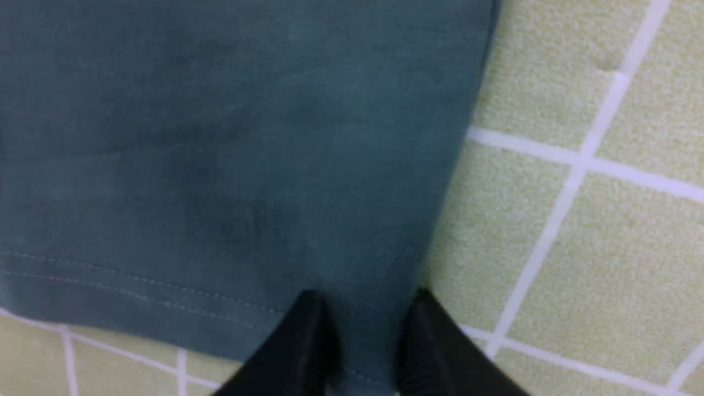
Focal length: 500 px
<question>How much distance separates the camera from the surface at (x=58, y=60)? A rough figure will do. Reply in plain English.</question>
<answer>Approximately 11cm.</answer>
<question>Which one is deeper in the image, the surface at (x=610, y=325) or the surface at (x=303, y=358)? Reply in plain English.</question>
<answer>The surface at (x=610, y=325) is the farther one.</answer>
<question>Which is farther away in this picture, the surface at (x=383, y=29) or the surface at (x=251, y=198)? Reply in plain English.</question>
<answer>Probably the surface at (x=251, y=198).</answer>
